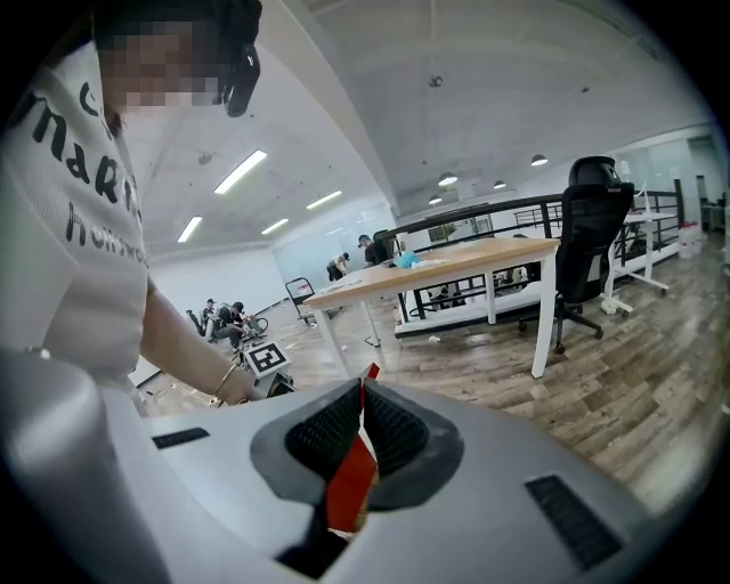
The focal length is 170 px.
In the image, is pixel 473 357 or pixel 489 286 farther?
pixel 489 286

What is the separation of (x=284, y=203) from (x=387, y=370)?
6.51 meters

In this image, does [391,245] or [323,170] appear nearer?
[391,245]

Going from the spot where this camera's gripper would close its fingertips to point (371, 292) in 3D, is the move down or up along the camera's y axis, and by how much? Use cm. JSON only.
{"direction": "up", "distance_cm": 6.8}

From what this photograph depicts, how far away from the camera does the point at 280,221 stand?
5.59m

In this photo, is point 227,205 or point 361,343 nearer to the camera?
point 361,343

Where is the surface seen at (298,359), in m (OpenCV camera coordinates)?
(-0.761, 0.746, 1.876)

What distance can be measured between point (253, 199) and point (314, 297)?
18.050 ft

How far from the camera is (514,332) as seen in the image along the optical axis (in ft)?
3.66

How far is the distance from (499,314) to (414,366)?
3.081 feet

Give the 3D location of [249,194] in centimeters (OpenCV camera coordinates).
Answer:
(-326.5, -290.6, 397.8)

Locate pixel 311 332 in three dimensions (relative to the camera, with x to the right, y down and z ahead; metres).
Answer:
(-0.806, 0.572, 2.605)

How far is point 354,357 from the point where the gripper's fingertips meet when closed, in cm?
159.9

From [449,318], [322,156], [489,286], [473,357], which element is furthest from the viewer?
[322,156]

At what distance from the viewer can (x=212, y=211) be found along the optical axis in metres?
3.73

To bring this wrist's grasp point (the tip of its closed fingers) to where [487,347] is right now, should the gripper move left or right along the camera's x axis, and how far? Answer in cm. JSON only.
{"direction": "right", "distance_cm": 94.3}

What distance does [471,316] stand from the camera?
144.4cm

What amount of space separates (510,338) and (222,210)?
6727mm

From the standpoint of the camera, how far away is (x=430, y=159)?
4282mm

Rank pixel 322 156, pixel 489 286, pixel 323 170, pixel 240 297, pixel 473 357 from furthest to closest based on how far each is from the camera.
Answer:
pixel 240 297 > pixel 323 170 > pixel 322 156 > pixel 489 286 > pixel 473 357

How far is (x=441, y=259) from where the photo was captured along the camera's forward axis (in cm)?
79.6

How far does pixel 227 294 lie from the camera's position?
5003mm

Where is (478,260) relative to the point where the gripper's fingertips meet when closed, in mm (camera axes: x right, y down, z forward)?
(465, -194, 500)

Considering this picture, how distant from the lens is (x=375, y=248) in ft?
9.42

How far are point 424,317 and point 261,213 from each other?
6.61 metres

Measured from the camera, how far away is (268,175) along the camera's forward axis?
357.7 centimetres

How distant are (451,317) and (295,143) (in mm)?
4399
